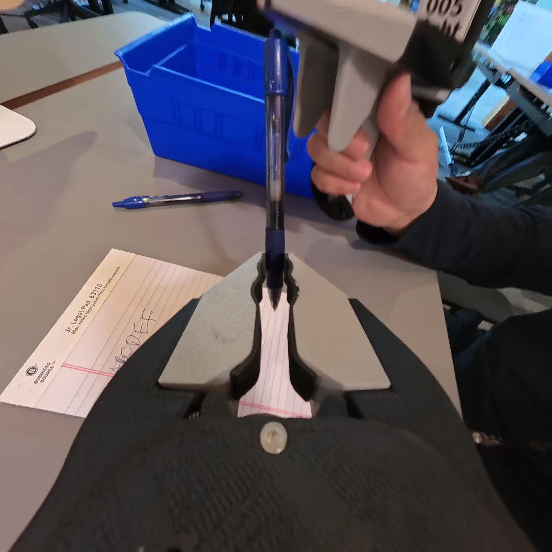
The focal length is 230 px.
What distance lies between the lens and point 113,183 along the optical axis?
264 mm

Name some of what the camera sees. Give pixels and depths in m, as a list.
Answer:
- blue pen [274, 149]: 0.106 m
- white lined notepad [119, 313]: 0.189 m
- blue bin [203, 98]: 0.236 m

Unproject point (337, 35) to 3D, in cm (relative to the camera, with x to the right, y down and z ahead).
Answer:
(2.5, -9.7, 9.4)

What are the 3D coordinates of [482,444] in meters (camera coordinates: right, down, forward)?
(0.261, 0.212, 0.292)

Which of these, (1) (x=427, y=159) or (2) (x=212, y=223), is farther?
(2) (x=212, y=223)

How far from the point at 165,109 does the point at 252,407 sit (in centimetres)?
30.6

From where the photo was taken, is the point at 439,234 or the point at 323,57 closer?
the point at 323,57

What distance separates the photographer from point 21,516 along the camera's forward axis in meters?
0.123

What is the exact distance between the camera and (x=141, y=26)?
0.545 m

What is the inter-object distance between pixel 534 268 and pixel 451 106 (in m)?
4.749

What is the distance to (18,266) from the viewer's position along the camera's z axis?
19.2 centimetres

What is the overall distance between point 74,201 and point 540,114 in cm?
264.3

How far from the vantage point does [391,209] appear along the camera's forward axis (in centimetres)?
21.0

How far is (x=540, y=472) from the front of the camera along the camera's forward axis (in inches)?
9.58

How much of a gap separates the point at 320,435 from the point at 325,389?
0.68 inches

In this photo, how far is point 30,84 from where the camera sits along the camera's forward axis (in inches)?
12.98

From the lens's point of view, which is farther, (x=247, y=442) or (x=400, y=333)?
(x=400, y=333)

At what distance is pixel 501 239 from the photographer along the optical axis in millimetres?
280
